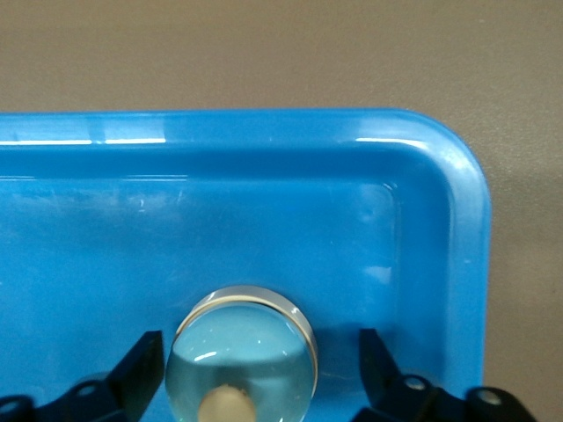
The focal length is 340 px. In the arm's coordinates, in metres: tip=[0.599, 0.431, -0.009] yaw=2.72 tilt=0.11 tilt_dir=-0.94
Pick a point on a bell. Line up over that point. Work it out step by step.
Bell: at (244, 356)
Going straight down, the gripper lands at: (261, 336)
Error right in the picture: about 0.001 m
Error up in the picture: about 0.010 m, ignoring height (the point only appears below the landing spot because of the viewpoint)
Picture right, in the arm's axes = (cos(yaw), sin(yaw)) = (cos(2.72), sin(2.72)) = (-0.912, 0.409)
Picture up, in the arm's axes = (-sin(yaw), cos(yaw)) = (-0.409, -0.912)
Move = error right * picture right + error up * picture up = 0.001 * (-0.912, 0.409) + 0.010 * (-0.409, -0.912) = (-0.005, -0.009) m
New position = tip + move = (0.599, 0.431) + (-0.005, -0.009) = (0.594, 0.422) m
Length of the move = sqrt((-0.005)^2 + (-0.009)^2) = 0.010 m
Lined up already (within 0.02 m)? 0.010 < 0.02, so yes
